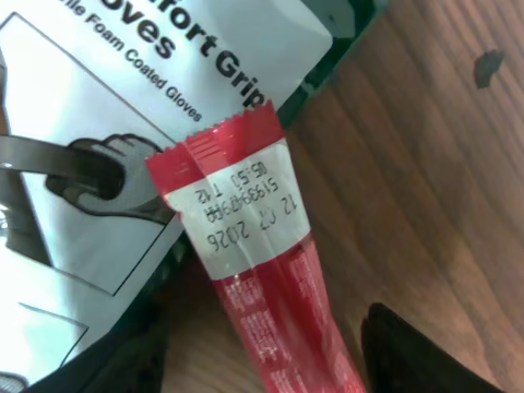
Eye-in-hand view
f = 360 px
Q1. Which way must you shift to be aligned with the package at pixel (63, 86): left or right?
Options: left | right
A1. left

Q2. Compute the up-down displacement of the package at pixel (63, 86) from the gripper's pointing axis in the gripper's own frame.
Options: up 61 mm | down 61 mm
A2. up 61 mm

Q3. Need depth of the package at pixel (63, 86) from the camera.
Options: 45 mm | 72 mm | 28 mm | 18 mm
A3. 72 mm

